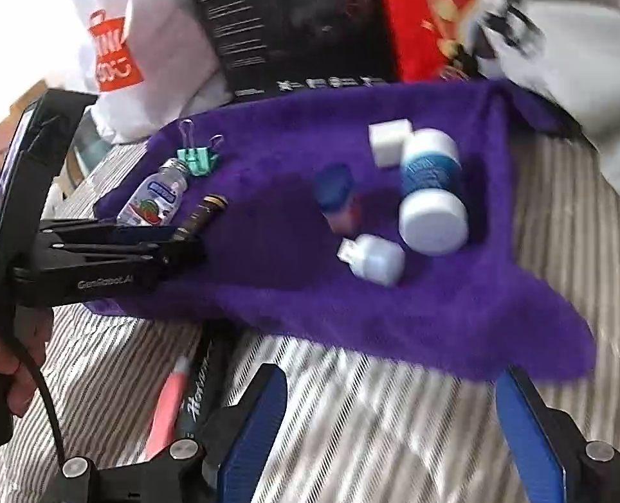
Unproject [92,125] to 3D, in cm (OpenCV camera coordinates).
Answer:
(-36.5, -20.4, 55.8)

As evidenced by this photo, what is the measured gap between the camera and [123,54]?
369 millimetres

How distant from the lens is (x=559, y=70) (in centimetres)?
16.5

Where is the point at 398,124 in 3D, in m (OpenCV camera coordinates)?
(0.060, -0.091, 0.265)

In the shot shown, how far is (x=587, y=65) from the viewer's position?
15.5 centimetres

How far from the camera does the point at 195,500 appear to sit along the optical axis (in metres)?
0.066

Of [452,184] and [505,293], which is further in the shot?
[452,184]

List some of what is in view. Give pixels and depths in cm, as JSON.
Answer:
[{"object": "pink pen", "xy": [166, 405], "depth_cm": 20.2}, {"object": "black pen", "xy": [202, 386], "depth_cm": 20.4}, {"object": "towel", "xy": [358, 284], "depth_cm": 22.0}]

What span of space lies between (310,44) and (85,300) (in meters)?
0.306

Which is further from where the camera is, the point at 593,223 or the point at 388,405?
the point at 593,223

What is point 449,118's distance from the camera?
0.914 feet

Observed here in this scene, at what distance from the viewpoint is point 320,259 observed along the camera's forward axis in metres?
0.242

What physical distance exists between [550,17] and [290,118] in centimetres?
23.7

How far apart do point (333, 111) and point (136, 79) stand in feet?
0.814

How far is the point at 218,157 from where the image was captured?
1.196 ft

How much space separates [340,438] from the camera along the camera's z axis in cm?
17.0

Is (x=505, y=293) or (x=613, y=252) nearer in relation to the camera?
(x=505, y=293)

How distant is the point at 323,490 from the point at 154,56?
43.8cm
